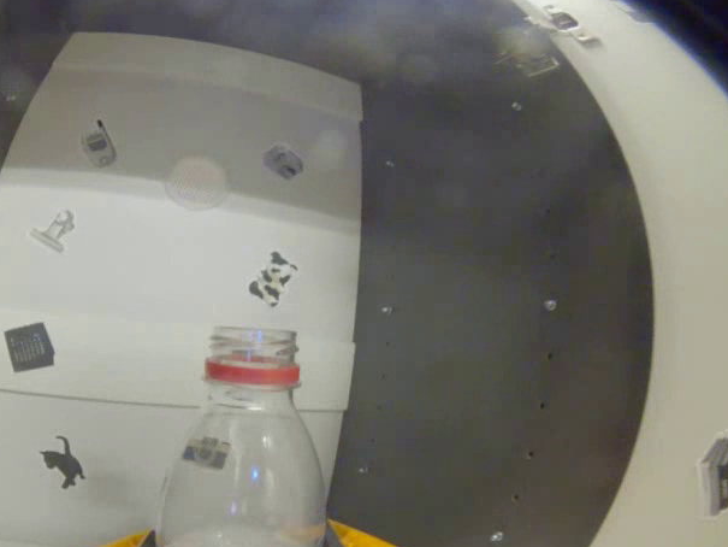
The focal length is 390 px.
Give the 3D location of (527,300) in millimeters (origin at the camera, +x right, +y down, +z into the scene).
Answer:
(107, 14, 234)

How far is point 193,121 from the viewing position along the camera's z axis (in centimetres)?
34.2

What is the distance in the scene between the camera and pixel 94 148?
27.9 cm

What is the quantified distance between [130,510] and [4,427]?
5.81 inches

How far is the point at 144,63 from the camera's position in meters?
0.323

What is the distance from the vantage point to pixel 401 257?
35.5cm

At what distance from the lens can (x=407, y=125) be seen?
1.222 feet

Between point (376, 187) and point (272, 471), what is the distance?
1.169ft

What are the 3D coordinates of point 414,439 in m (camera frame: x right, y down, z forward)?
(0.048, 0.145, 0.284)

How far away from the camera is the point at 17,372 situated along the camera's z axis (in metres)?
0.205

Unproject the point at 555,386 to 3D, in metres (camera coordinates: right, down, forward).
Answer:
(0.118, 0.065, 0.200)

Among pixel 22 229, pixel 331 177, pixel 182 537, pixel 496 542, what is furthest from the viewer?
pixel 331 177

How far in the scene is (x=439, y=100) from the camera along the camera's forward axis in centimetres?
33.2

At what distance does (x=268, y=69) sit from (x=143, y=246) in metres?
0.300

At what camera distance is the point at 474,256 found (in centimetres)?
28.0

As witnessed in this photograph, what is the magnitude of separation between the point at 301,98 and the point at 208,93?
4.40 inches

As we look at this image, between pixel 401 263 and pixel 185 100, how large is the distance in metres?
0.288

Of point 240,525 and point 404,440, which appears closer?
point 240,525

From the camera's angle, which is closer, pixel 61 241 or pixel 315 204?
pixel 61 241

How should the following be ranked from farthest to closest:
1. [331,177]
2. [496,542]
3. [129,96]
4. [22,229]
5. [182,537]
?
[331,177], [129,96], [22,229], [496,542], [182,537]

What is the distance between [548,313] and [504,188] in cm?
10.4

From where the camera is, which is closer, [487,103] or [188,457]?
[188,457]

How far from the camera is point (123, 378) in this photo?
0.853 ft
